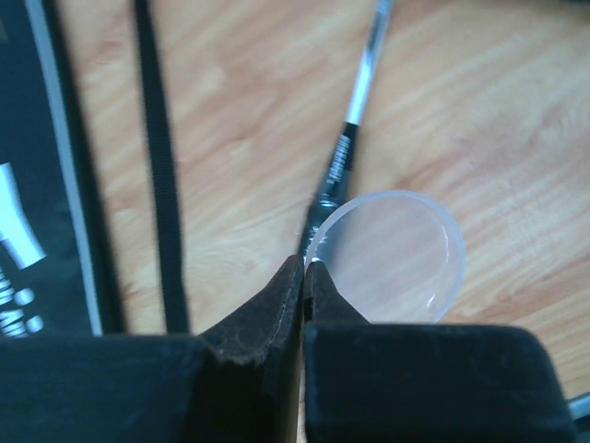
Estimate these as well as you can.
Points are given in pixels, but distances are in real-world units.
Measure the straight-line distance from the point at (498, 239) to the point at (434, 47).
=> 121 mm
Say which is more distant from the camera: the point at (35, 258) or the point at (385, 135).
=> the point at (35, 258)
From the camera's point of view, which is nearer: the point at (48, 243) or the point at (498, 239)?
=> the point at (498, 239)
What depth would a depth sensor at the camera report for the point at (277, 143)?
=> 267 mm
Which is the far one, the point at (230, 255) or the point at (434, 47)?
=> the point at (230, 255)
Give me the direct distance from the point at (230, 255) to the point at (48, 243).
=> 149 mm
